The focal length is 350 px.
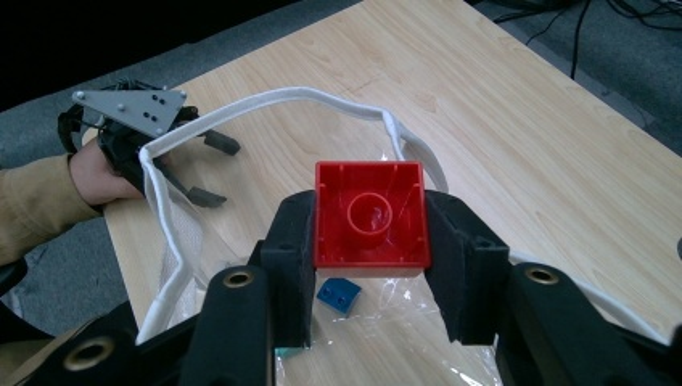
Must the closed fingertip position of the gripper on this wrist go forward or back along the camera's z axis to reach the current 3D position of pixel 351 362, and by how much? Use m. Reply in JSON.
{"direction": "forward", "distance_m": 0.207}

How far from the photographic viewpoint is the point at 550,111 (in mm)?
437

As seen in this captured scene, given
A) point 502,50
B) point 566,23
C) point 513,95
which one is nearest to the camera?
point 513,95

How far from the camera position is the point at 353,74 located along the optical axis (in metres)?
0.491

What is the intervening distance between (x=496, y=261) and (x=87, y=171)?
43.2cm

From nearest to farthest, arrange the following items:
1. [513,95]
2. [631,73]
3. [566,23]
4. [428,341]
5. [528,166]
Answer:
[428,341]
[528,166]
[513,95]
[631,73]
[566,23]

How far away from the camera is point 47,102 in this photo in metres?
1.421

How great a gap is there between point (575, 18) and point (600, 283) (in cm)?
152.2

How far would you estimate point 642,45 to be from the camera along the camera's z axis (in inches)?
52.12

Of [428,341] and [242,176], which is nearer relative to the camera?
[428,341]

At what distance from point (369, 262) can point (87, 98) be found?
297 mm

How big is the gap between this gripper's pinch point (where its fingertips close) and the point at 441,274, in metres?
0.033

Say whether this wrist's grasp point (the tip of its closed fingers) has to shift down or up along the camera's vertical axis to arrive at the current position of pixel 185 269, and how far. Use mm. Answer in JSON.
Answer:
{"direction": "down", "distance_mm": 31}

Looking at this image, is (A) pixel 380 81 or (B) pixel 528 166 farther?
(A) pixel 380 81

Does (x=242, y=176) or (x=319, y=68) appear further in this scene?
(x=319, y=68)

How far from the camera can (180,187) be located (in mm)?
407

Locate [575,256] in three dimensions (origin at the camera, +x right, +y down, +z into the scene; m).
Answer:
(0.237, 0.064, 0.350)

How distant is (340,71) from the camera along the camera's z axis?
496mm

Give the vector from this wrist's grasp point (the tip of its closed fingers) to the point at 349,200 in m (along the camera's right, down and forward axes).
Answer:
(-0.006, -0.004, -0.001)

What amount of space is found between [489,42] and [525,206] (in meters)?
0.262

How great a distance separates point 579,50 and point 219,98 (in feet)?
4.730

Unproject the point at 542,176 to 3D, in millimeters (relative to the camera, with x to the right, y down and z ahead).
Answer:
(230, -19, 395)

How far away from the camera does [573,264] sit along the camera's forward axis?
347 mm

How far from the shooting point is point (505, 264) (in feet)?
0.239

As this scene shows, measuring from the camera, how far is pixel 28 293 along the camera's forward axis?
104.5 centimetres

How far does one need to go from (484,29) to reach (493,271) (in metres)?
0.544

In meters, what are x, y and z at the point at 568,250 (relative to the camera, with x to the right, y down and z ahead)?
(0.233, 0.058, 0.354)
